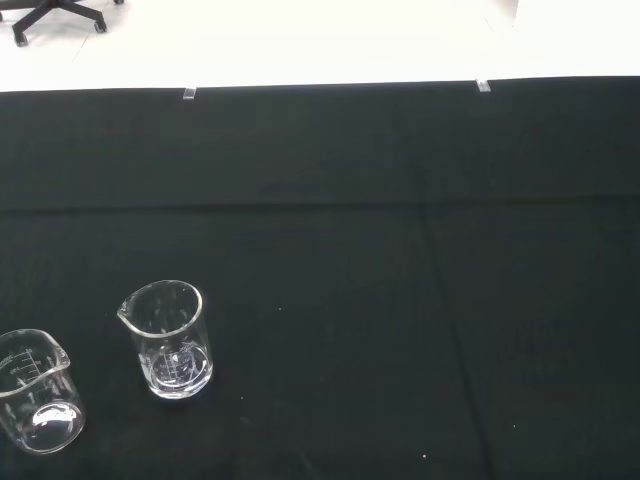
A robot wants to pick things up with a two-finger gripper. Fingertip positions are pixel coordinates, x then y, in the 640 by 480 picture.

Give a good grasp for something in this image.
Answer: [[114, 342], [214, 315]]

